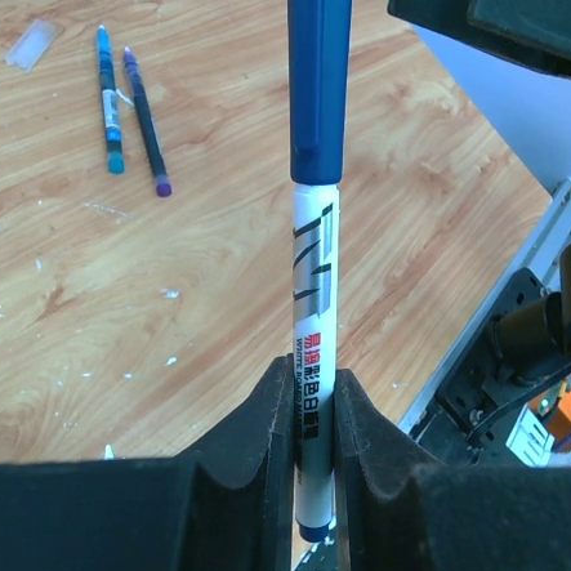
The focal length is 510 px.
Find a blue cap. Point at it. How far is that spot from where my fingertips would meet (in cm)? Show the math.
Where the fingertips would meet: at (315, 376), depth: about 14.9 cm
Blue cap: at (317, 22), depth: about 8.7 cm
Ahead = object depth - fingertip depth = 8.7 - 14.9 = -6.2 cm
Right of the fingertips: about 0.1 cm
Down from the fingertips: about -7.0 cm
Total distance = sqrt(ahead^2 + right^2 + down^2) = sqrt((-6.2)^2 + 0.1^2 + (-7.0)^2) = 9.4 cm
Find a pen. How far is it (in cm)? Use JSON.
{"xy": [139, 99], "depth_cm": 34.3}
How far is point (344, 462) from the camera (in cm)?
7.9
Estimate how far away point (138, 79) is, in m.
0.349
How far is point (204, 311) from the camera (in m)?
0.318
